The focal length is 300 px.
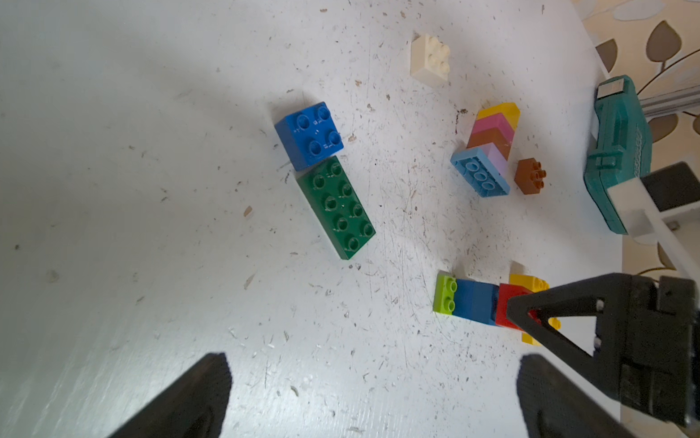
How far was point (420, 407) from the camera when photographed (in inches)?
10.28

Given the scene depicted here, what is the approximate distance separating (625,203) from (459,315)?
15.2 centimetres

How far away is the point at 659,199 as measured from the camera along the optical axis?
184mm

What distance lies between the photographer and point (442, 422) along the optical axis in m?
0.28

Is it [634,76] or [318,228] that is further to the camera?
[634,76]

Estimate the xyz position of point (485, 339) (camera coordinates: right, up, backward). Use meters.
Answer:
(0.146, -0.119, -0.316)

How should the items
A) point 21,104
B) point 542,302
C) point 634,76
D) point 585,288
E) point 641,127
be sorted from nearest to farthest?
point 21,104
point 585,288
point 542,302
point 641,127
point 634,76

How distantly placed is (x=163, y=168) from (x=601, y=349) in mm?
258

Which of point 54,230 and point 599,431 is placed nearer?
point 599,431

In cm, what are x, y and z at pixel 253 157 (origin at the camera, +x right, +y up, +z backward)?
(-5.9, 3.6, -18.9)

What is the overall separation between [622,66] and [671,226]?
0.68m

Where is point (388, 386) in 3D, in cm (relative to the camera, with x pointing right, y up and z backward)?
(3.1, -12.3, -24.3)

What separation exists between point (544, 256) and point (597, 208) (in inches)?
9.49

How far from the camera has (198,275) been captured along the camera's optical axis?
0.567ft

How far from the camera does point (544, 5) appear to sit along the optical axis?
1.441 feet

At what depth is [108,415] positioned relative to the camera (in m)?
0.15

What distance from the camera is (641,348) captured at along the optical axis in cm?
14.7

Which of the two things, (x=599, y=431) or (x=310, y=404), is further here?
(x=310, y=404)

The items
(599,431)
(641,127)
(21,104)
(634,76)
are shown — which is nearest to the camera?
(599,431)

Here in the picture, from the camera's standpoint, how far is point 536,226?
388 mm

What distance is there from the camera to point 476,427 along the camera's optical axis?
0.30 meters

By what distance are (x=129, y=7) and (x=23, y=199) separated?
9.8 centimetres

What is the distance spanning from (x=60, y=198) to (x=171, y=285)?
0.06 metres
